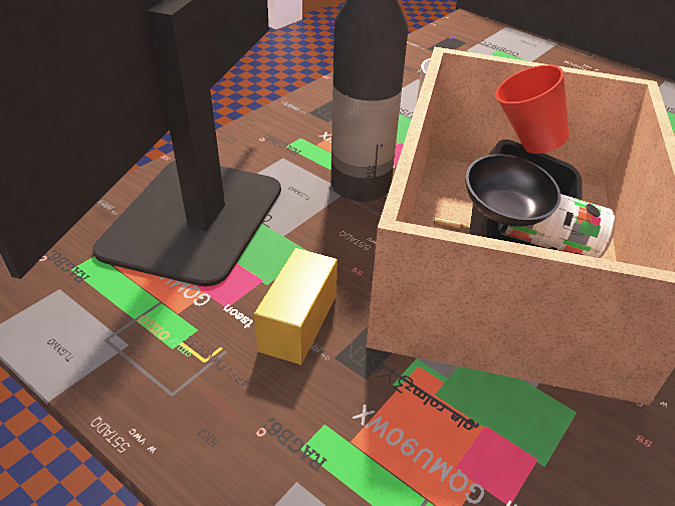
In this image, which is closer: pixel (203, 212) or the monitor @ (90, 116)?
=> monitor @ (90, 116)
What's the as-the-crow-flies distance from the bowl @ (511, 190) to the monitor @ (90, 116)? (in millimeters) Digits only.
=> 438
Now find how far pixel (403, 136) is from the cup @ (539, 112). (in millimeters) Digits only.
=> 323
Checking: how far is the cup @ (539, 112) from my camera right now? (in millimeters) Digits only.
=> 665
Kindly provide the distance between pixel (511, 139) and the block @ (296, 306). (in millimeters) Digits only.
=> 451
Using depth, how far is pixel (453, 93) from pixel (175, 170)? (in millimeters) Digits only.
=> 406
Which object has the greater depth, the block @ (296, 306) or pixel (403, 136)?
=> pixel (403, 136)
